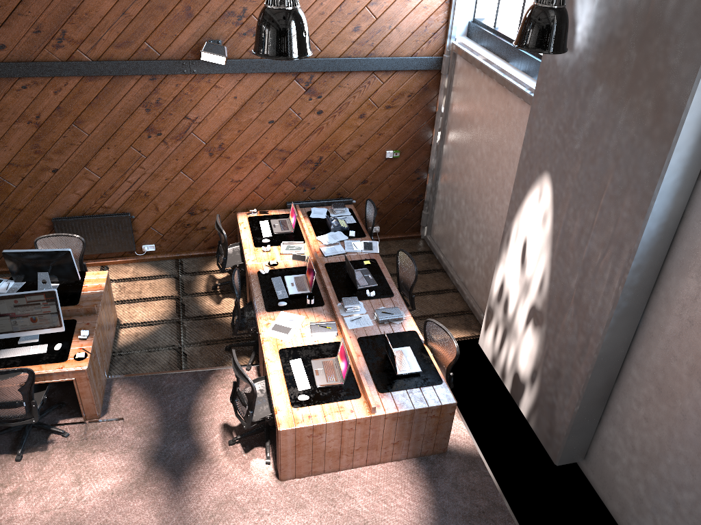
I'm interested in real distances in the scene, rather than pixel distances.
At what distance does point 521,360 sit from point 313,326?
7.48ft

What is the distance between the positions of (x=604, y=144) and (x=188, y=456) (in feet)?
15.8

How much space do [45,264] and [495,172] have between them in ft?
17.5

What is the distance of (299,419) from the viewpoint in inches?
220

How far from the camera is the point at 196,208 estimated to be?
343 inches

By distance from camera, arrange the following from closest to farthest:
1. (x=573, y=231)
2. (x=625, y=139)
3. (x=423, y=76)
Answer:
(x=625, y=139), (x=573, y=231), (x=423, y=76)

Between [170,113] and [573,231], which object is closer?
[573,231]

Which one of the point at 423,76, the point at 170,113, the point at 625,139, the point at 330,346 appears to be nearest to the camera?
the point at 625,139

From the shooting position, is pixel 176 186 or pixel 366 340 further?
pixel 176 186

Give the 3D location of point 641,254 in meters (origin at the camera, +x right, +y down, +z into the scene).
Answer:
(2.26, -0.06, 4.70)

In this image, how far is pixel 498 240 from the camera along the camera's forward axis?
7509mm

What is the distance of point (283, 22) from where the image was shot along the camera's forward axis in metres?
4.29

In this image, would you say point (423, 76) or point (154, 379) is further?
point (423, 76)

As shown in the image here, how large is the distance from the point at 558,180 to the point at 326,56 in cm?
381

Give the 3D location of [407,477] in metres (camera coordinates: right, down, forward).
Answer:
(0.56, 2.13, 6.00)

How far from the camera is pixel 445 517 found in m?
5.65

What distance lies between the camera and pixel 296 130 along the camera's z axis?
27.6 feet

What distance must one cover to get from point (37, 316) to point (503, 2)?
690 centimetres

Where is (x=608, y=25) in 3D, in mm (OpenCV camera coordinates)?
(2010, -1845, 4721)

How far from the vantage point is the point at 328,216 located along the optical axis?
8813mm

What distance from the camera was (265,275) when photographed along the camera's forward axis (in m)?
7.48

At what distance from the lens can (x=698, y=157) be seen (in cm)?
430

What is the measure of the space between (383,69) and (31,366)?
18.3 feet
